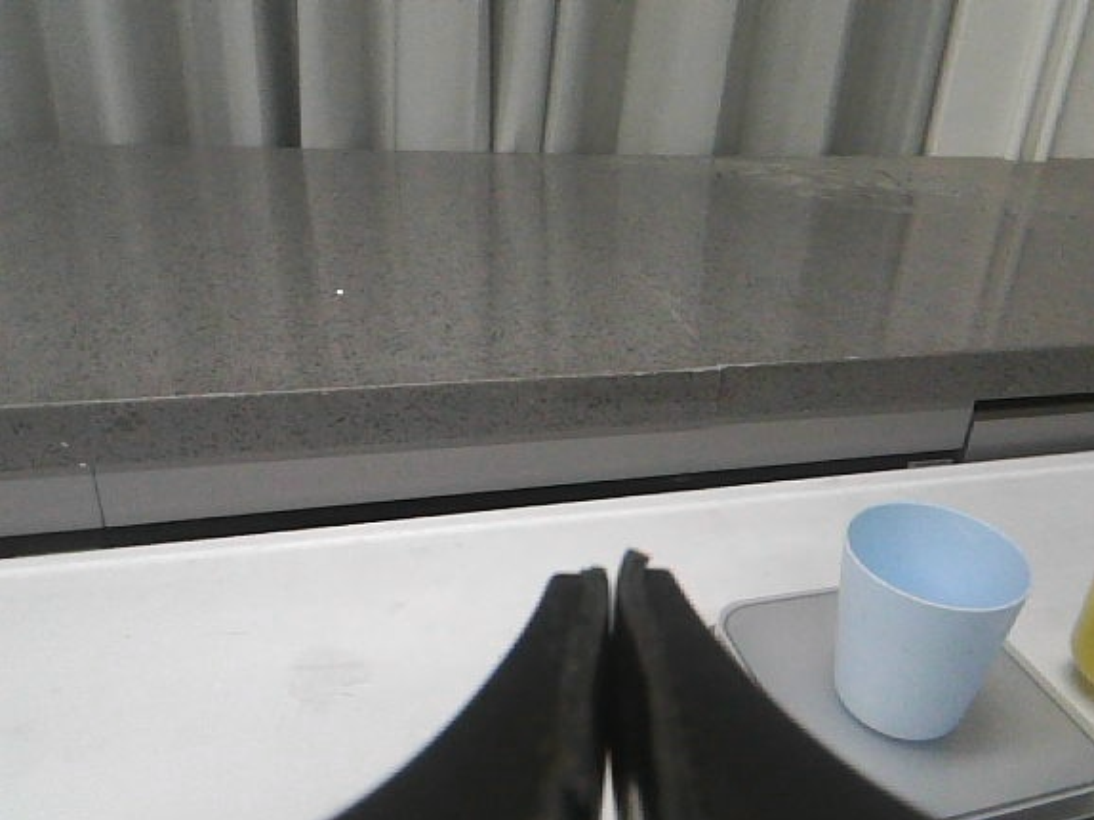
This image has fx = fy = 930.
please estimate depth for the scale at <1020, 777>
Reply in plain English.
About 15.4in.
I'm curious how long the cup at <936, 582> is. Reply in plain English.
I make the cup at <936, 582> about 3.9in.
